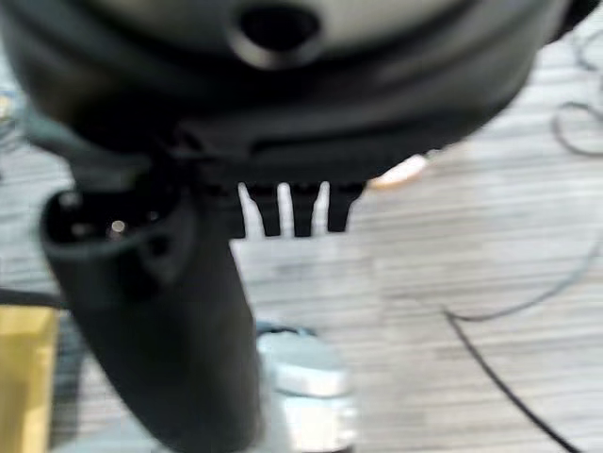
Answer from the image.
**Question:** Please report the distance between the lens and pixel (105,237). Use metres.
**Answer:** It's roughly 0.065 m from the lens.

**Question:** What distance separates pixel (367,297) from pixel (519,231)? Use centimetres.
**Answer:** Close to 33.6 cm.

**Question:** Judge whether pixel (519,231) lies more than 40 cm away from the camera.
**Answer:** Yes.

